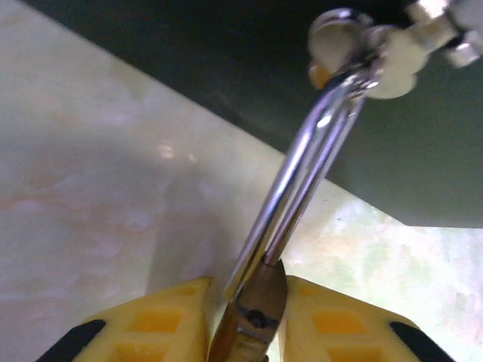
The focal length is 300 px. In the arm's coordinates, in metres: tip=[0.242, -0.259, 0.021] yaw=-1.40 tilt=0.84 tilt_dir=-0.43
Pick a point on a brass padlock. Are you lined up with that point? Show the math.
Brass padlock: at (253, 317)
Where the gripper would land if it went straight down: (244, 273)
Error right in the picture: about -0.011 m (measured in the arm's xy plane; from this camera angle, the point appears right of the landing spot)
Error up in the picture: about -0.007 m
Picture right, in the arm's axes = (cos(yaw), sin(yaw)) = (cos(-1.40), sin(-1.40)) = (0.170, -0.985)
Picture up, in the arm's axes = (-sin(yaw), cos(yaw)) = (0.985, 0.170)
Move = error right * picture right + error up * picture up = -0.011 * (0.170, -0.985) + (-0.007) * (0.985, 0.170) = (-0.009, 0.010) m
New position = tip + move = (0.242, -0.259) + (-0.009, 0.010) = (0.233, -0.249) m
Length of the move = sqrt((-0.009)^2 + 0.010^2) = 0.013 m
Lined up (within 0.02 m)? 0.013 < 0.02, so yes
